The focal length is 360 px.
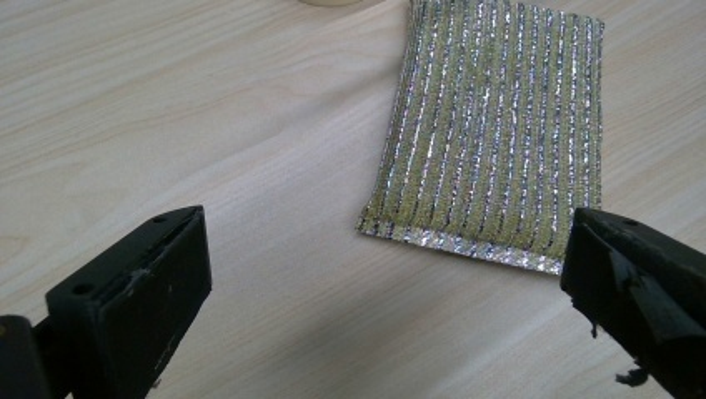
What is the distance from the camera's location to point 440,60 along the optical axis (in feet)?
0.580

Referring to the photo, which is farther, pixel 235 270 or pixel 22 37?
pixel 22 37

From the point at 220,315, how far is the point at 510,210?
122mm

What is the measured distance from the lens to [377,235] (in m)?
0.146

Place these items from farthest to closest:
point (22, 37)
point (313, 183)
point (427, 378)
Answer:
point (22, 37)
point (313, 183)
point (427, 378)

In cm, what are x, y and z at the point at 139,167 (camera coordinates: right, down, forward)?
(-9.4, -1.4, 15.7)

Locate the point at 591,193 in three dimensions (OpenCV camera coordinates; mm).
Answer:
(102, -3, 153)

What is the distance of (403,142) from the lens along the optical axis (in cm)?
16.0

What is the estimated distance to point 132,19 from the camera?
7.25 inches

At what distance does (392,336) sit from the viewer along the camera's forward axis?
136mm

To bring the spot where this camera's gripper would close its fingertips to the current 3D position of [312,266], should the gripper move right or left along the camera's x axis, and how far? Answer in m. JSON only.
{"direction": "left", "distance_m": 0.026}

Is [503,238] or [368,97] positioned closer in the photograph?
[503,238]

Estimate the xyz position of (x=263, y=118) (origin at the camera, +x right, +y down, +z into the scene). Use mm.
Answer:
(-41, -37, 166)

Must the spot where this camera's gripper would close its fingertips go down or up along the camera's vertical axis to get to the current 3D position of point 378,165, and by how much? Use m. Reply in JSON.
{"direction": "up", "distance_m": 0.023}

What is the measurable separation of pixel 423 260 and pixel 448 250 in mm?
11

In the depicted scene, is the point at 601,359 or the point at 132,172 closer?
the point at 601,359

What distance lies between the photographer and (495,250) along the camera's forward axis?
144 millimetres

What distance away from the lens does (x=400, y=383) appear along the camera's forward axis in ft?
0.430

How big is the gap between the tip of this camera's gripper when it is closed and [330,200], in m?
0.045

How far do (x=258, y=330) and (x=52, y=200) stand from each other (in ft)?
0.346

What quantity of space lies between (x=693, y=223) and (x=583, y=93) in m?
0.073

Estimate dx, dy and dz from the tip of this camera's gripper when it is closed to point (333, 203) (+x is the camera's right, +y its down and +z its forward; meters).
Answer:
(-0.018, -0.006, 0.039)

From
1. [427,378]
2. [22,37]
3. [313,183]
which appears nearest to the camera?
[427,378]

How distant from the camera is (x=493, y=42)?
0.181 metres

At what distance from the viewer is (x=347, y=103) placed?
169 millimetres

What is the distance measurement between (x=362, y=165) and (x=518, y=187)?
6.7 centimetres

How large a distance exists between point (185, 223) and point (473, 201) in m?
0.112
